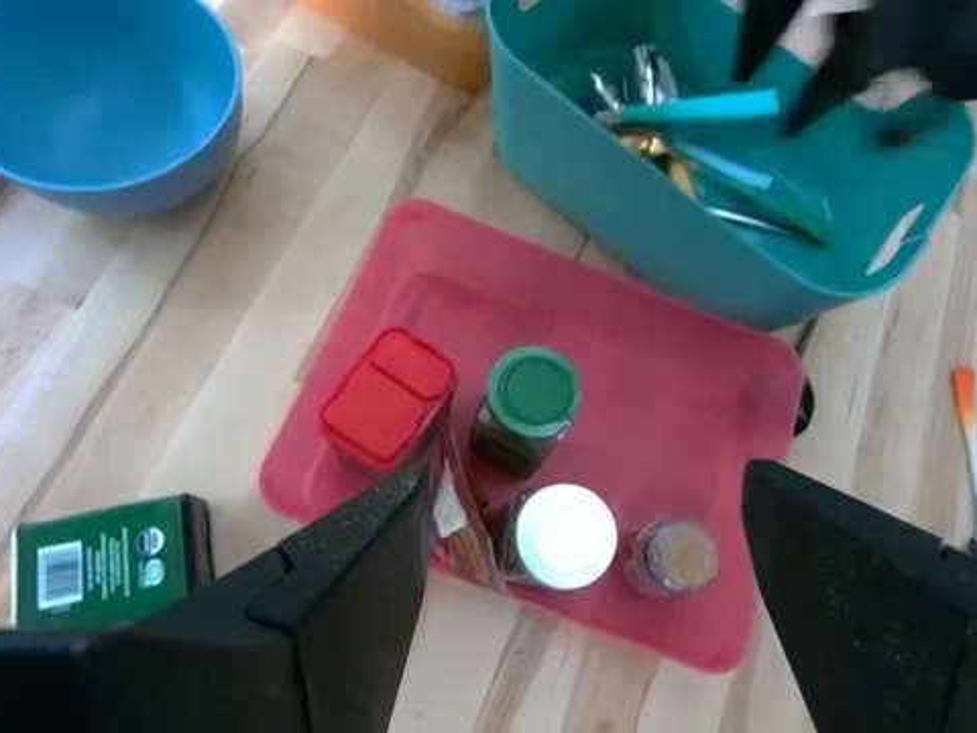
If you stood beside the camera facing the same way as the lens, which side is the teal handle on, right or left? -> right
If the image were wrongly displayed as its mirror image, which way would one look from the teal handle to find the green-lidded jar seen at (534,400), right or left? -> right
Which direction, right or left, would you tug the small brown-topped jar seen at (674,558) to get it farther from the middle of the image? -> right
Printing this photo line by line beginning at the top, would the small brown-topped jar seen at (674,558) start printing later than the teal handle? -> yes
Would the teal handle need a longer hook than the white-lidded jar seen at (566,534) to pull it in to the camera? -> yes
